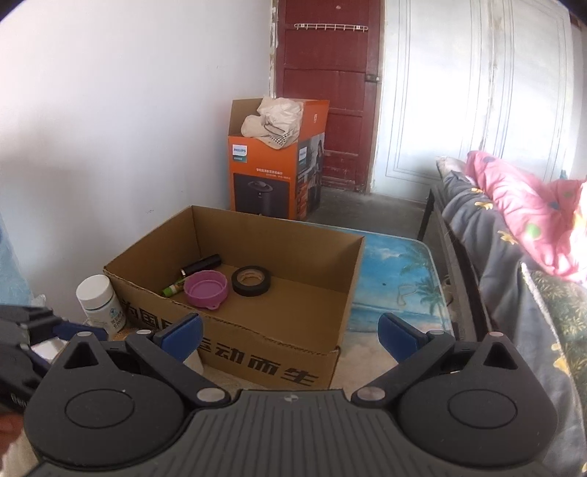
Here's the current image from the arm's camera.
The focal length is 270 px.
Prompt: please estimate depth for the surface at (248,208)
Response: 1.6 m

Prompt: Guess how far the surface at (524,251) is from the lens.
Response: 0.5 m

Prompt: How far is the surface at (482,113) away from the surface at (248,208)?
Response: 1.8 m

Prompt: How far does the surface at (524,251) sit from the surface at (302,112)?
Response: 1.1 m

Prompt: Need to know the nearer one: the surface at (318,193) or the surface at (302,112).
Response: The surface at (302,112)

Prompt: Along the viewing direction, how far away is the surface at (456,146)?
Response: 1.6 m

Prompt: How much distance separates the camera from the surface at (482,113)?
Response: 1.4 m

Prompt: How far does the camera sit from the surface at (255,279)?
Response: 0.5 m

